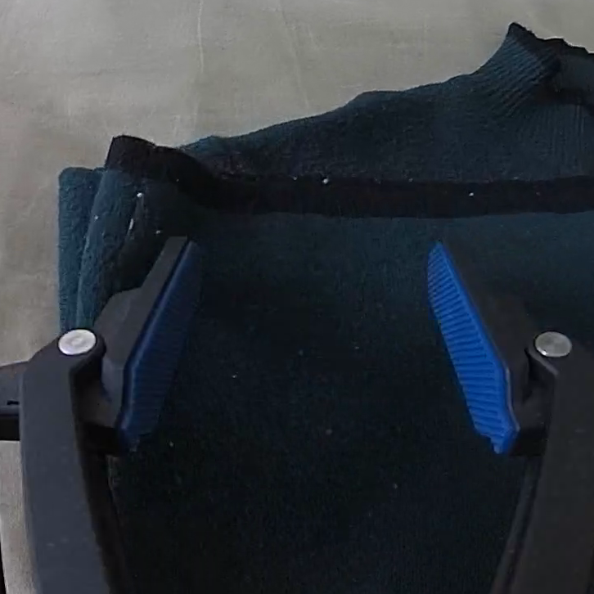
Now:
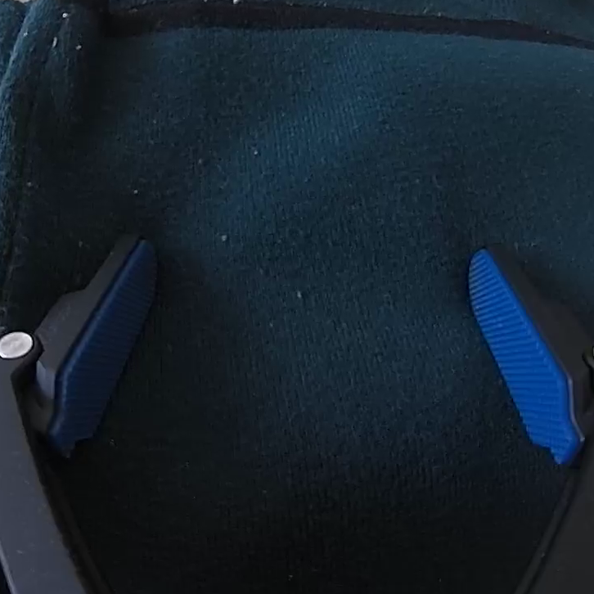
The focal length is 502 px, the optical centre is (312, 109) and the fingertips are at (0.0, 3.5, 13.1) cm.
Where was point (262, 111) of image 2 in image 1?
[359, 301]
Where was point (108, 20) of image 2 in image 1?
[191, 189]
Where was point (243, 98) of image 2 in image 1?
[340, 287]
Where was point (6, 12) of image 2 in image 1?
[78, 186]
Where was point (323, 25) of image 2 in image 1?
[414, 214]
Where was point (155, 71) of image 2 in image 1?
[251, 256]
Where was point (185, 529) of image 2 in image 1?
out of view
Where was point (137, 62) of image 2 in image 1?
[231, 244]
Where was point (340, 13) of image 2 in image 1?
[426, 190]
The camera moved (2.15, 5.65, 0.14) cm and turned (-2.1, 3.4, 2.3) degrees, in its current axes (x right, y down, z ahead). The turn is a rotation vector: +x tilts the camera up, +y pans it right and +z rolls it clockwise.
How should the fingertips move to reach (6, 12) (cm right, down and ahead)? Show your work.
Same point in image 1: (78, 186)
Lens distortion: too large to triangulate
Estimated depth ≈ 13.6 cm
Right of the camera ≈ -9.8 cm
Down from the camera ≈ -3.1 cm
Offset = (right, down, depth) - fingertips = (-9.8, -3.1, 13.6) - (0.0, 3.5, 13.1) = (-9.8, -6.6, 0.5) cm
If I closed now, would that point be between the fingertips? no
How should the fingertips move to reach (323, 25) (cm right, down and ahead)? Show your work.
Same point in image 1: (414, 214)
Lens distortion: small
Without the rotation = (414, 214) rotated by (2.1, -3.4, -2.3) degrees = (386, 190)
Shift in y = 190 - 25 = 165 px
Pixels from centre = 190 - 109 = 81 px
Depth = (focal length · move down - pixels from centre · move ahead) / shift = (502 · 5.65 - 81 · 0.14) / 165 = (2836.3 - 11.34) / 165 = 2824.96 / 165 = 17.1 cm
Right of the camera = (x - centre x) · depth / focal length = (323 - 312) · 17.1 / 502 = 0.4 cm
Down from the camera = (y - centre y) · depth / focal length = (25 - 109) · 17.1 / 502 = -2.9 cm
Offset = (right, down, depth) - fingertips = (0.4, -2.9, 17.1) - (0.0, 3.5, 13.1) = (0.4, -6.4, 4.0) cm
If I closed now, would that point be between the fingertips? no
